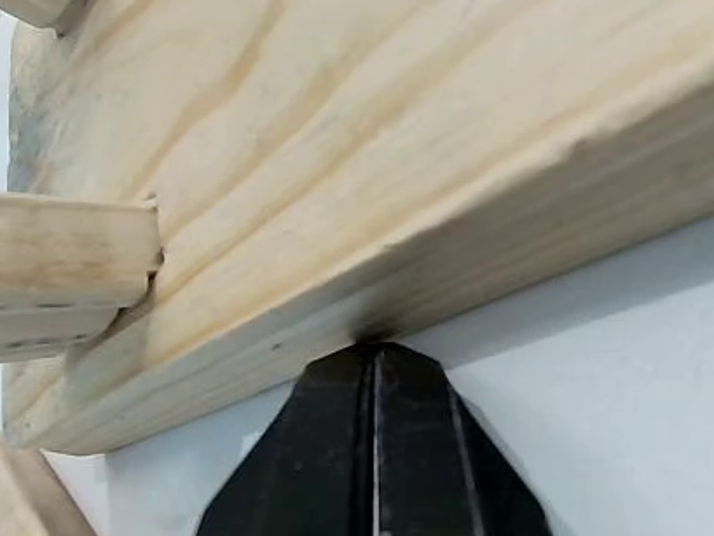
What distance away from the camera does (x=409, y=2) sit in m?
0.076

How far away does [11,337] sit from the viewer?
100 millimetres

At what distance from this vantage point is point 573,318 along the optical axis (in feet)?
0.251

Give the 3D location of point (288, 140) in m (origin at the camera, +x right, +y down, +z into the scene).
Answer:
(-0.011, -0.020, 0.087)

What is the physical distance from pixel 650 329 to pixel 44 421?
13.1 centimetres

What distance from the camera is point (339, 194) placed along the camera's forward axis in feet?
0.250

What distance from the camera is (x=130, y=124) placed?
0.124 metres

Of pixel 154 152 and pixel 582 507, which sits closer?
pixel 582 507

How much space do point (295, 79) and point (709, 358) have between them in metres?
0.072

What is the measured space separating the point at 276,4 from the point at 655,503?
97 millimetres

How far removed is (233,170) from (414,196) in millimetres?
40

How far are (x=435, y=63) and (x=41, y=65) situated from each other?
0.147m

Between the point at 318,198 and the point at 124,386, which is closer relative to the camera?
the point at 318,198

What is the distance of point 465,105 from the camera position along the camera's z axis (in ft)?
0.216

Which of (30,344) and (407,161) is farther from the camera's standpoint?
(30,344)

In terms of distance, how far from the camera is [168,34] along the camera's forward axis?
120mm

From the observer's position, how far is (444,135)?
67mm

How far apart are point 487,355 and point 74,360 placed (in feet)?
0.305

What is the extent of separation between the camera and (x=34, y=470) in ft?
0.511

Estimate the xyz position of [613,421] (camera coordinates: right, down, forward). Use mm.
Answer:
(35, 21, 70)

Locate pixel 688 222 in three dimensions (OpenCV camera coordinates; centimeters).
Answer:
(4.3, -0.6, 6.9)
